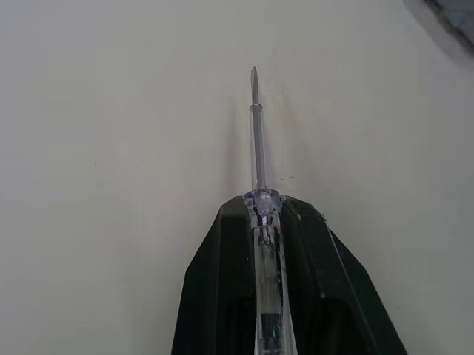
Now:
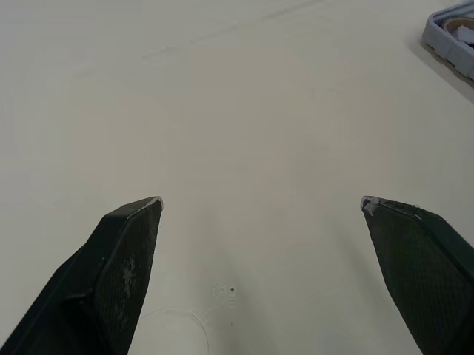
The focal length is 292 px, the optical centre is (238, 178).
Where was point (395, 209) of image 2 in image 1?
on the gripper
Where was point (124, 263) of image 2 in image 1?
on the gripper
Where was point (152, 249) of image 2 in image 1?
on the gripper
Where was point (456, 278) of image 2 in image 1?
on the gripper
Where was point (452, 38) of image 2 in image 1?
out of view
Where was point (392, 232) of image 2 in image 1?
on the gripper
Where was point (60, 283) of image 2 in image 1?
on the gripper
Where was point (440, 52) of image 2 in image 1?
out of view
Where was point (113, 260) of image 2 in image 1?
on the gripper
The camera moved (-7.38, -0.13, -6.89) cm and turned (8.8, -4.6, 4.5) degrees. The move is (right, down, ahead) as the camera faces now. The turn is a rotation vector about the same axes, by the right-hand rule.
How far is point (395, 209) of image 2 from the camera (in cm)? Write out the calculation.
Same point in image 1: it moves with the camera, so can't triangulate
Depth: about 8.2 cm
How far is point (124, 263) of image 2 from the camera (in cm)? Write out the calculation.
Same point in image 1: it moves with the camera, so can't triangulate
Depth: about 6.7 cm
